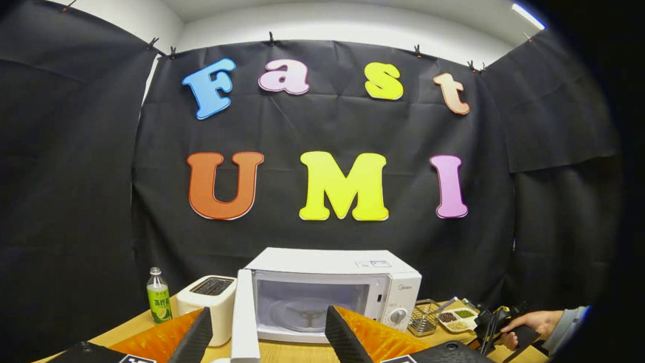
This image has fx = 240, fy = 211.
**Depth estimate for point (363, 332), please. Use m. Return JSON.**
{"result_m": 0.102}

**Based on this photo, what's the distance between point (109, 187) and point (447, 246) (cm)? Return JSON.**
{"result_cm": 140.0}

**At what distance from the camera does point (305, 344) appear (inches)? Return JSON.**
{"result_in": 17.9}

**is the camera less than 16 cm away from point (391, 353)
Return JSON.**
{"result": true}

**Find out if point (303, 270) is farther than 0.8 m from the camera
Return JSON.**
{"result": false}

